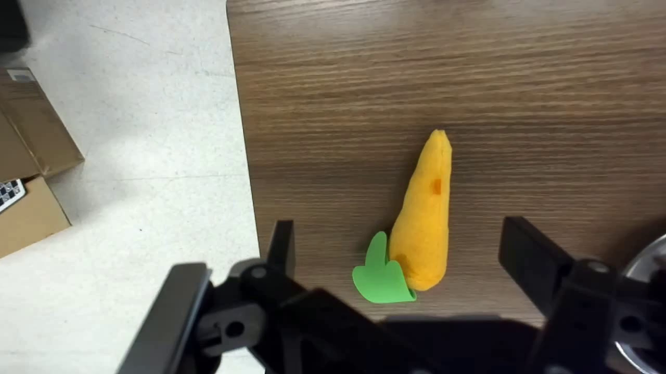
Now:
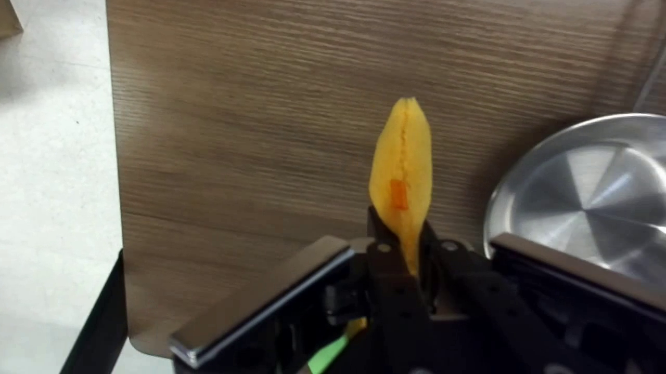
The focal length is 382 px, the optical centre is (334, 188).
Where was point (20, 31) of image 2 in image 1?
[82, 160]
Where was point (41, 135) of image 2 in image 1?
[109, 248]
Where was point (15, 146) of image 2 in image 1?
[87, 261]
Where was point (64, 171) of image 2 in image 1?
[133, 276]
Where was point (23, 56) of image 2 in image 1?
[87, 182]
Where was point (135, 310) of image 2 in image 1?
out of view
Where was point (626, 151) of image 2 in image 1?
out of view
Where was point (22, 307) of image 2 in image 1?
out of view
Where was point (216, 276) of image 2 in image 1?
out of view
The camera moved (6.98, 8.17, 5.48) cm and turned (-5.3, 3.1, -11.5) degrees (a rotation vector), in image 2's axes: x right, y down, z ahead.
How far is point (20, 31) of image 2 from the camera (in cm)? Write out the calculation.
Match in image 1: (82, 160)
Lens distortion: small
Corrected for the turn = (82, 160) rotated by (5.3, -3.1, 11.5) degrees = (62, 68)
Shift in x = 62 - 20 = 42 px
Pixels from centre = 62 - 334 = -272 px
Depth = (focal length * move right - pixels from centre * move ahead) / shift = (382 * 6.98 - (-272) * 5.48) / 42 = (2666.36 - (-1490.56)) / 42 = 4156.92 / 42 = 99.0 cm
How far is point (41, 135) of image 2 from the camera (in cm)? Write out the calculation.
Match in image 1: (109, 248)
Lens distortion: small
Corrected for the turn = (109, 248) rotated by (5.3, -3.1, 11.5) degrees = (77, 165)
Shift in x = 77 - 41 = 36 px
Pixels from centre = 77 - 334 = -257 px
Depth = (focal length * move right - pixels from centre * move ahead) / shift = (382 * 6.98 - (-257) * 5.48) / 36 = (2666.36 - (-1408.36)) / 36 = 4074.72 / 36 = 113.2 cm
